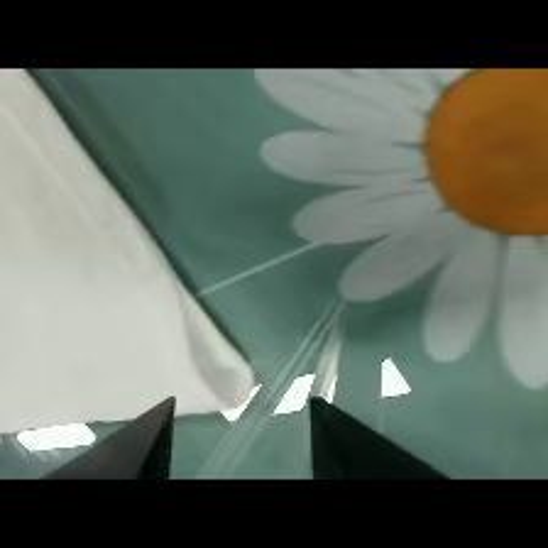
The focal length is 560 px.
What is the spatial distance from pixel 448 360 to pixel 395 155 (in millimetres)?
62

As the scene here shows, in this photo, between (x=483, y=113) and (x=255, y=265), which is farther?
(x=255, y=265)

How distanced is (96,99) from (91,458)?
0.11m

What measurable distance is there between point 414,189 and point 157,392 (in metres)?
0.12

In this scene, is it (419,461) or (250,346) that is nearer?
(419,461)

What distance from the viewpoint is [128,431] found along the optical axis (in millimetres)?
160

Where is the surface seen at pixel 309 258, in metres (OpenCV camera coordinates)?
(0.022, -0.014, 0.170)

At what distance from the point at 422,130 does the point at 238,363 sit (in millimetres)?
102

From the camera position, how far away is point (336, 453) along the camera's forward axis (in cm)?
16.2

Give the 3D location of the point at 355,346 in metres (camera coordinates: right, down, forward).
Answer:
(0.037, 0.013, 0.178)

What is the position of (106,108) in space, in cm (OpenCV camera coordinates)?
(-4.2, -6.3, 18.1)

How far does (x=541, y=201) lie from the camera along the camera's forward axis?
0.432 feet

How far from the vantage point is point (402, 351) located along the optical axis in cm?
17.0

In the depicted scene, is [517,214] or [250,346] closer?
[517,214]

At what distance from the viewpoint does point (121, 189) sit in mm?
191

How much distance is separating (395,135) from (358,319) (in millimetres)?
57

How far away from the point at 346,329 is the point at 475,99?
7.6 centimetres

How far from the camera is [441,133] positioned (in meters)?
0.14

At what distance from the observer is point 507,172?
132mm

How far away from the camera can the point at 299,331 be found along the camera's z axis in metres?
0.19

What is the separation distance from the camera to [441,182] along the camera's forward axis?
140 mm
